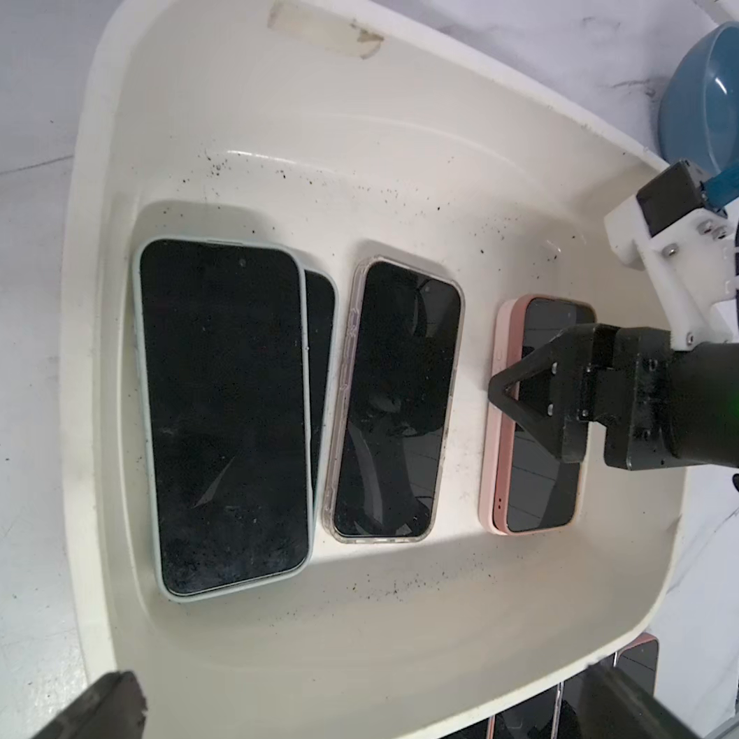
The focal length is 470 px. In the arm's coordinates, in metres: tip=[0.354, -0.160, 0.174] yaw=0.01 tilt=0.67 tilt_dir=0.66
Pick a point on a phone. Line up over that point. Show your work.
Phone: at (396, 379)
Where the gripper would land: (181, 518)
Offset right in the image ≈ 0.124 m
Offset up in the image ≈ 0.057 m
Image right, in the arm's axes = (cos(yaw), sin(yaw)) = (cos(0.01), sin(0.01)) = (1.000, 0.010)
Image up, in the arm's axes = (-sin(yaw), cos(yaw)) = (-0.010, 1.000)
Move = offset right × image right + offset up × image up = 0.124 × (1.000, 0.010) + 0.057 × (-0.010, 1.000) = (0.123, 0.058) m
Goal = tip + move = (0.354, -0.160) + (0.123, 0.058) = (0.477, -0.102) m
Distance to move = √(0.123² + 0.058²) = 0.136 m
Lined up before moving (within 0.02 m)? 0.136 ≥ 0.02, so no
